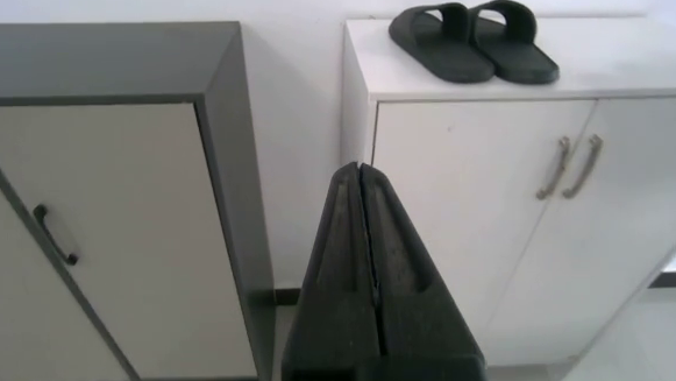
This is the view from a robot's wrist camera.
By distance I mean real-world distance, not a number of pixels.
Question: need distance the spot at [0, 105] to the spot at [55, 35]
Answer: About 0.211 meters.

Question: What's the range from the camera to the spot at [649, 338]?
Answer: About 1.026 meters.

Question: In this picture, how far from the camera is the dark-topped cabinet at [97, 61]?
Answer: About 0.478 meters.

